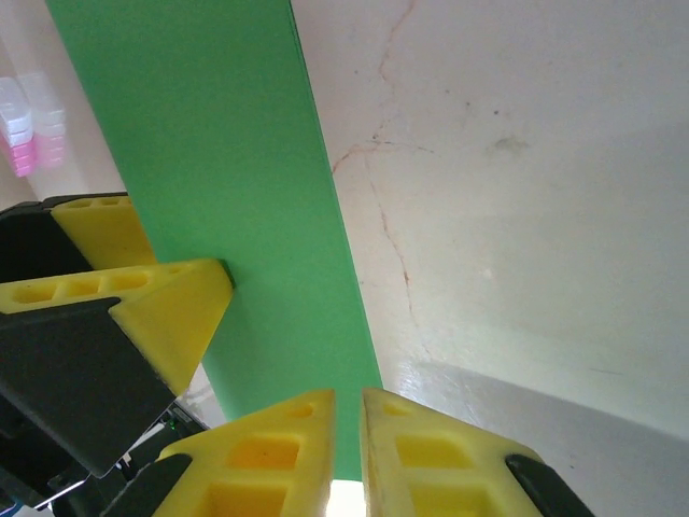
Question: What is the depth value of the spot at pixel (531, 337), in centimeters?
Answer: Around 9.1cm

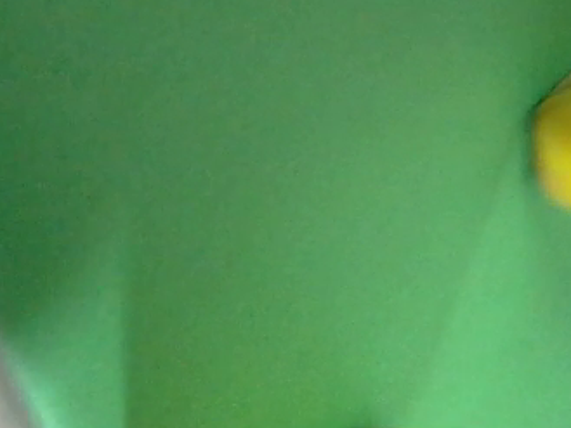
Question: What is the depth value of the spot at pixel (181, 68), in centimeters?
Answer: Around 6.4cm

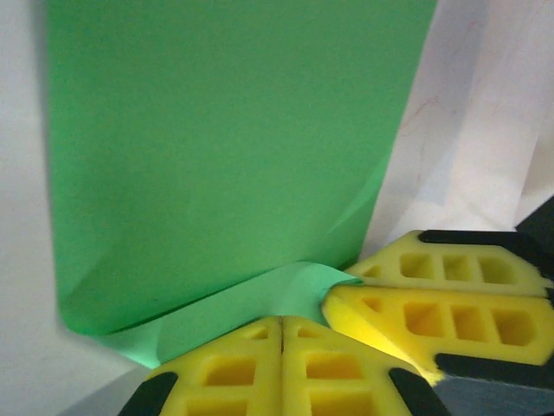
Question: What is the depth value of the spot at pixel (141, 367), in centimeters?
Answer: Around 6.9cm

